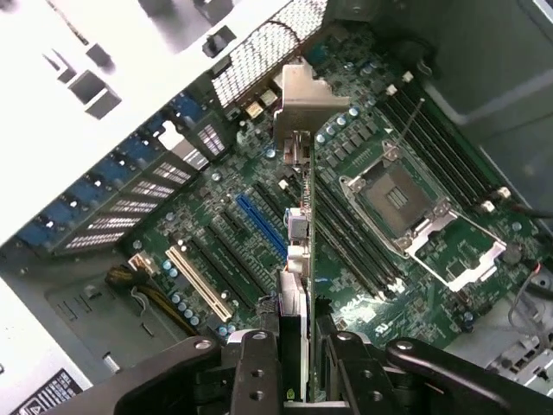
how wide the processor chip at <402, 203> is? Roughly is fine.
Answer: 5 cm
